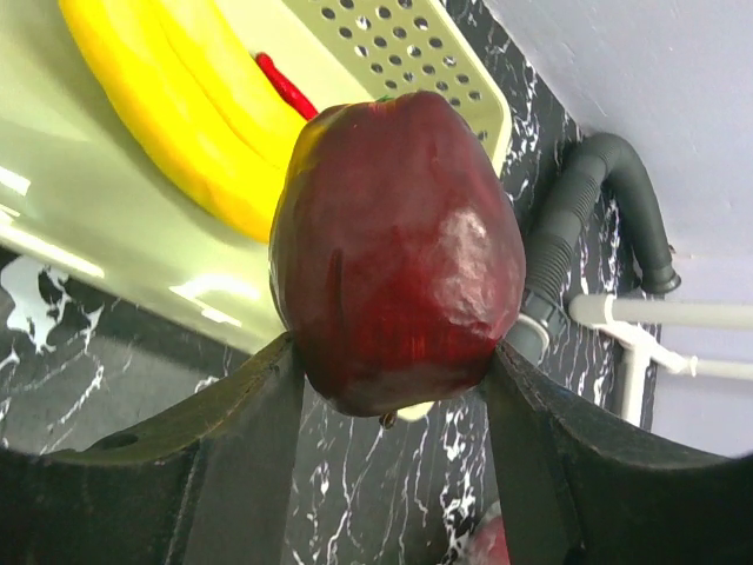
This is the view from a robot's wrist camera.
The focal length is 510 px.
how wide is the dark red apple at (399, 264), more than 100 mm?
No
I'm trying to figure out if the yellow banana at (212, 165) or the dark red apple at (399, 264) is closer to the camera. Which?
The dark red apple.
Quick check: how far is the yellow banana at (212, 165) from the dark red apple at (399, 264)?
It's about 6.0 in.
